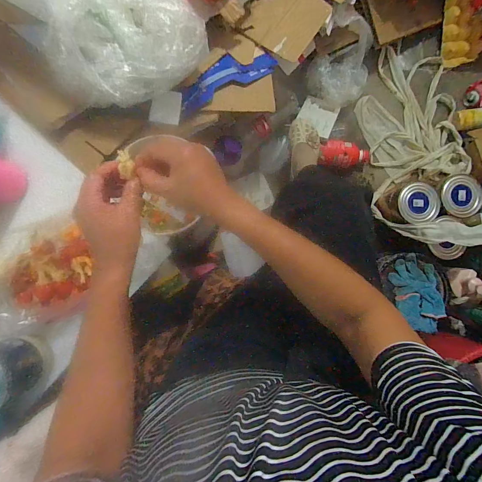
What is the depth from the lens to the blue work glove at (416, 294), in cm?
85.0
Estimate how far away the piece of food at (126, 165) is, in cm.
34.6
